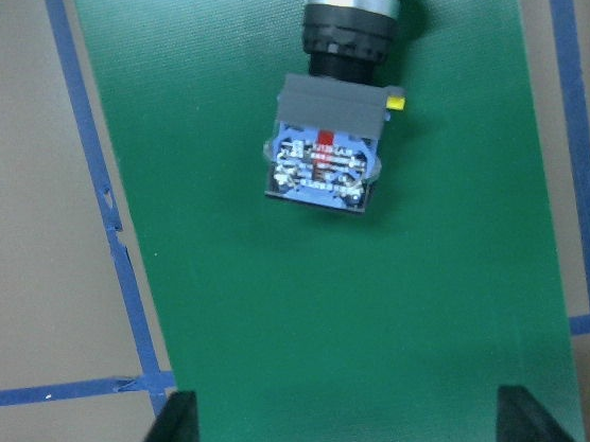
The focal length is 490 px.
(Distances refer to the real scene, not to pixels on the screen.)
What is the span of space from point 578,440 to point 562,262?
0.087 meters

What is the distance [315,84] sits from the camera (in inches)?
5.68

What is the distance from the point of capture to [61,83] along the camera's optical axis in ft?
0.855

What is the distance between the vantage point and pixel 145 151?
0.184 metres

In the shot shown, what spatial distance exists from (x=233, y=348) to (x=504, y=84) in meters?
0.136

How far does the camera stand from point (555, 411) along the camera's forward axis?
0.579ft

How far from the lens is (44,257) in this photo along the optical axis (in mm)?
279

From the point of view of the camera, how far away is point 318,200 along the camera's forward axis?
152 millimetres

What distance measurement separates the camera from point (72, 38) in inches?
10.07

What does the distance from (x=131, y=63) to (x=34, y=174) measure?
128 millimetres

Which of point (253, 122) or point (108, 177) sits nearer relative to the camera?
point (253, 122)

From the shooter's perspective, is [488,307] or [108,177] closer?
[488,307]

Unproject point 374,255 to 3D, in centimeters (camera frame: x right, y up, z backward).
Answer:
(2.9, -1.3, -17.8)

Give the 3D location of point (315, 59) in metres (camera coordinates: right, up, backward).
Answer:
(0.006, 0.048, -0.148)

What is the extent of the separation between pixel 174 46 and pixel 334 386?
0.139 meters

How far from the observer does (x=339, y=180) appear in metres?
0.148

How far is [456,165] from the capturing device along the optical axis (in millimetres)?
168

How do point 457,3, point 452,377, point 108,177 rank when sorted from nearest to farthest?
1. point 457,3
2. point 452,377
3. point 108,177

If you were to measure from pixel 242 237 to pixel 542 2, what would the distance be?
170 mm

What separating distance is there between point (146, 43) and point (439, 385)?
164 mm

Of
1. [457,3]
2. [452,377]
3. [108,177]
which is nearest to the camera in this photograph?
[457,3]

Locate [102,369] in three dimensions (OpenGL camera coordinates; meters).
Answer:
(-0.110, -0.085, -0.285)

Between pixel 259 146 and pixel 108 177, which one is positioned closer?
pixel 259 146
